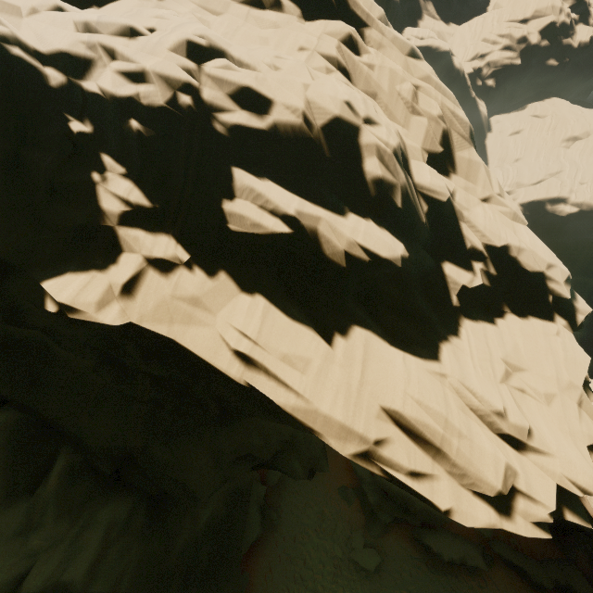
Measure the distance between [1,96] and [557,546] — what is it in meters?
37.9

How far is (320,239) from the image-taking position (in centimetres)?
855

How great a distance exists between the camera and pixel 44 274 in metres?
7.61

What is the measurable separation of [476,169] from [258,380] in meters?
13.0

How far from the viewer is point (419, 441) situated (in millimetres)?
8180

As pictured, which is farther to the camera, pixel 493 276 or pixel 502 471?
pixel 493 276

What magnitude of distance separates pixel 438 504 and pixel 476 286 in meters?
7.66

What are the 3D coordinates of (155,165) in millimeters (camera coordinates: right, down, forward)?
(-4196, -3893, 8805)

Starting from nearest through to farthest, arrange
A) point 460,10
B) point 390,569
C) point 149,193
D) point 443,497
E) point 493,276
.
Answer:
1. point 443,497
2. point 149,193
3. point 493,276
4. point 390,569
5. point 460,10

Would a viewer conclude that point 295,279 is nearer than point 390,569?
Yes

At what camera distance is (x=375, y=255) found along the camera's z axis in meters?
8.71

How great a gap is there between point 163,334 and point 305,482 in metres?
19.0

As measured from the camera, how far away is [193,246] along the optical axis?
29.5ft

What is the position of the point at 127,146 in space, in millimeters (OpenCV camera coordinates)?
(-4932, -4365, 8648)

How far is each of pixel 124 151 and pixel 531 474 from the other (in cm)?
1534

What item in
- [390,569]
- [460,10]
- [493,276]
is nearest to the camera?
[493,276]

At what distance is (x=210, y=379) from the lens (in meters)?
9.00

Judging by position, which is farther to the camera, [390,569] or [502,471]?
[390,569]

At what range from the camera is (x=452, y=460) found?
807 centimetres

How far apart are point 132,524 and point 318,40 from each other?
1888 cm

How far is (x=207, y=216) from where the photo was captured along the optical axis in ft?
29.0

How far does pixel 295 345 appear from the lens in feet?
27.2

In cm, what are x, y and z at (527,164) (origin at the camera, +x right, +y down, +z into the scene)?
(3708, -2118, 4756)
